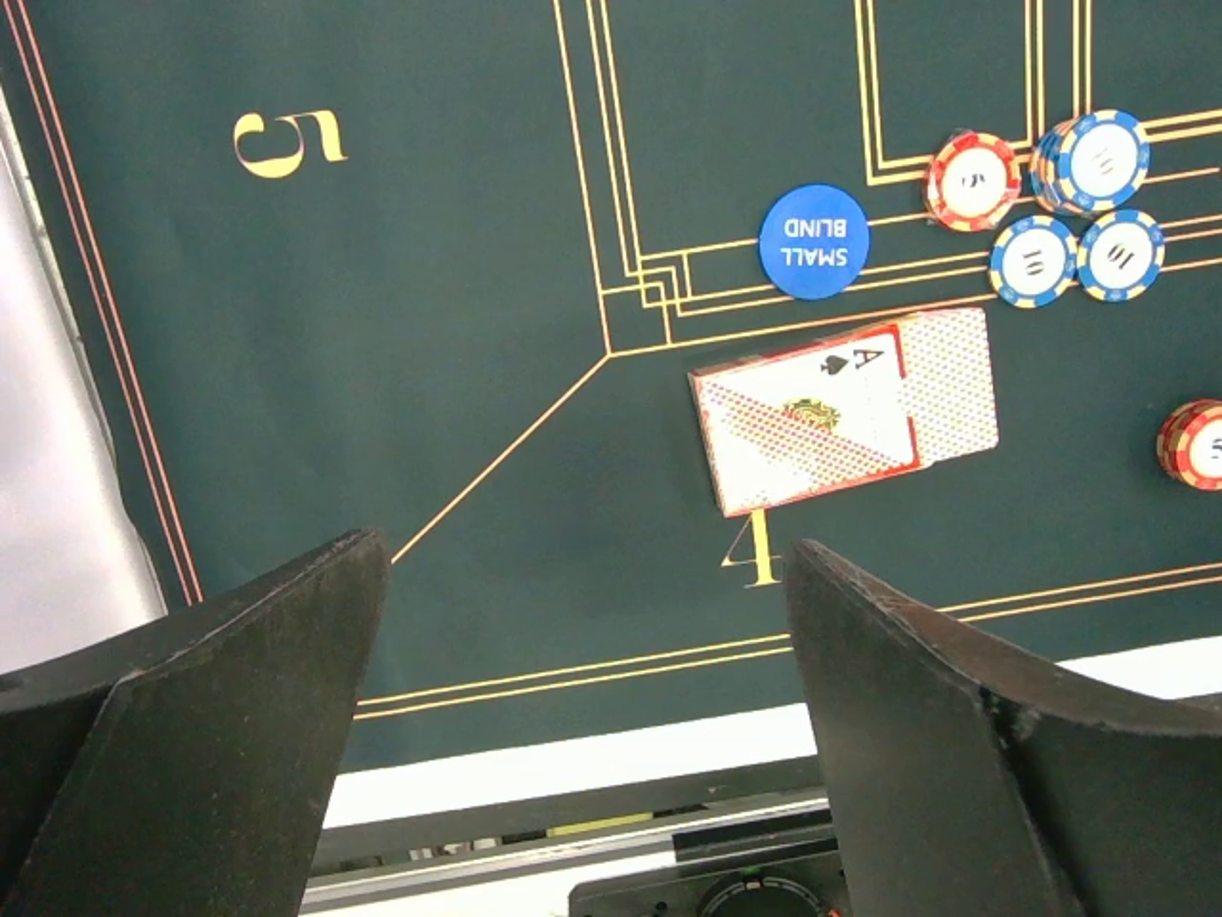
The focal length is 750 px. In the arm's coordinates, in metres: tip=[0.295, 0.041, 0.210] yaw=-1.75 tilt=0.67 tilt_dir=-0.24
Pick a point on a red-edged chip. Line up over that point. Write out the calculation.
Red-edged chip: at (974, 182)
Spot straight below the gripper: (583, 411)
Offset right in the image ~ 0.169 m
Offset up in the image ~ 0.100 m
Image right, in the arm's axes = (cos(yaw), sin(yaw)) = (cos(-1.75), sin(-1.75)) = (-0.178, -0.984)
Image up, in the arm's axes = (-sin(yaw), cos(yaw)) = (0.984, -0.178)
Move = offset right * image right + offset up * image up = 0.169 * (-0.178, -0.984) + 0.100 * (0.984, -0.178) = (0.068, -0.184) m
New position = tip + move = (0.295, 0.041) + (0.068, -0.184) = (0.363, -0.143) m
Distance to move = sqrt(0.068**2 + (-0.184)**2) = 0.196 m
Lined up already (within 0.02 m)? 0.196 >= 0.02, so no
